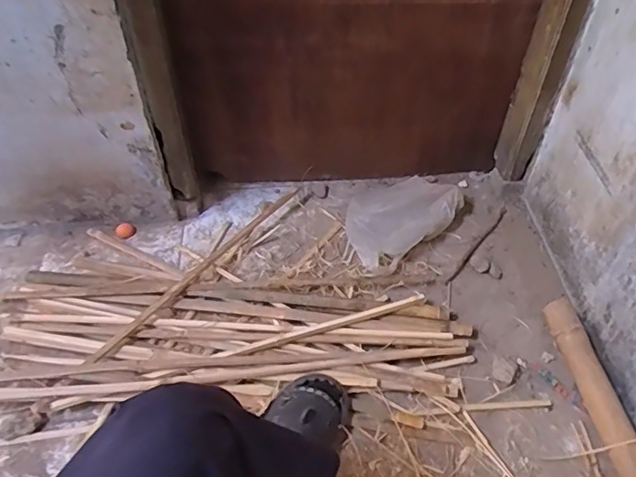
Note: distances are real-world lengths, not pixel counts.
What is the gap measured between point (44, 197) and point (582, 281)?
129.0cm

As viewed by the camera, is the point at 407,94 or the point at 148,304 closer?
the point at 148,304

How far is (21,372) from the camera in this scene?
112.3 cm

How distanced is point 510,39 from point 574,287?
0.61 metres

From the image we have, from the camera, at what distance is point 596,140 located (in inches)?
42.37

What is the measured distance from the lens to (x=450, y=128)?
1.41 m

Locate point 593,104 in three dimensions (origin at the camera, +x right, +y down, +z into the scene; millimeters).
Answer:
(597, -292, 1081)

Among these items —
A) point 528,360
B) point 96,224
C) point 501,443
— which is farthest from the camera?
point 96,224

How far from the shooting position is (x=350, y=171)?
4.991 feet

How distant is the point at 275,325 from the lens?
117.2cm

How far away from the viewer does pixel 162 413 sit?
1.626 ft

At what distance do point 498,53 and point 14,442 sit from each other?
1.31 meters

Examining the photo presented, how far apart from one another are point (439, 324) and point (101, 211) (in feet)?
2.88

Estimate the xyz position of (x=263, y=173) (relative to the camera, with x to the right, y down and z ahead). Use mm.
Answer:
(-147, -187, 1541)

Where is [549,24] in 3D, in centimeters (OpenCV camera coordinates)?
(51.5, -47.8, 111.5)

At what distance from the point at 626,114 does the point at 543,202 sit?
407 mm

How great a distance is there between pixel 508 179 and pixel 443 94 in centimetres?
30.6

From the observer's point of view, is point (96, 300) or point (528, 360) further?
point (96, 300)

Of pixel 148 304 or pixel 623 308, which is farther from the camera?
pixel 148 304

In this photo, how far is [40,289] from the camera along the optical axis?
1.30 metres

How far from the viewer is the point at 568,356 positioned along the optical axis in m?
1.09

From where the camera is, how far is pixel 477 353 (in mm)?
1127

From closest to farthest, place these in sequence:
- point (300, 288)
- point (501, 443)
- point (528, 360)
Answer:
point (501, 443) → point (528, 360) → point (300, 288)
